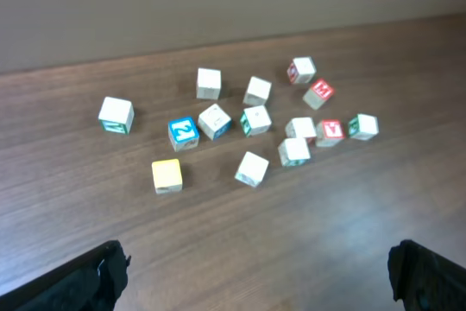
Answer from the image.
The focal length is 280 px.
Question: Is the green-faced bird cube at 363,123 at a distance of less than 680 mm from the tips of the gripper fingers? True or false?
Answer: True.

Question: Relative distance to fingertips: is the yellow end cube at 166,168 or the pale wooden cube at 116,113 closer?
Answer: The yellow end cube.

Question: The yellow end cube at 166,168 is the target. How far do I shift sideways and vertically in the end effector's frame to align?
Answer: Left: 107 mm, down: 80 mm.

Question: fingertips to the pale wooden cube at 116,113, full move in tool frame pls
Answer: Left: 168 mm, down: 26 mm, forward: 240 mm.

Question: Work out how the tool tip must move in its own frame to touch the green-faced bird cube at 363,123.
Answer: Right: 153 mm, down: 71 mm, forward: 331 mm.

